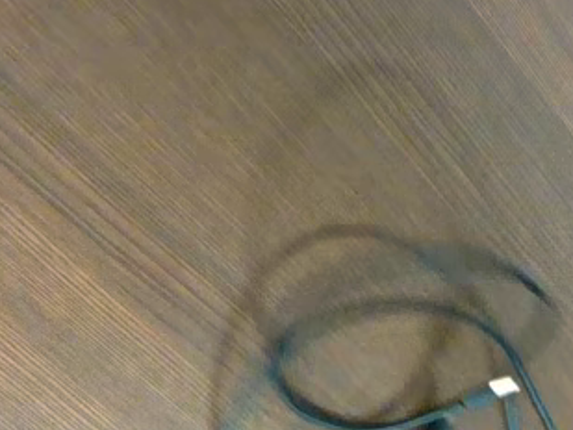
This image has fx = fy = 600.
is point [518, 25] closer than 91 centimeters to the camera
Yes

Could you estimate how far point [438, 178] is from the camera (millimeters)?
382 millimeters

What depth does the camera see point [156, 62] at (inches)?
12.5 inches

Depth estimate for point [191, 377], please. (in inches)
12.4 inches

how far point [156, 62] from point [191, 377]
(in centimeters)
16.7 centimeters

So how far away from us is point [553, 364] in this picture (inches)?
16.2 inches

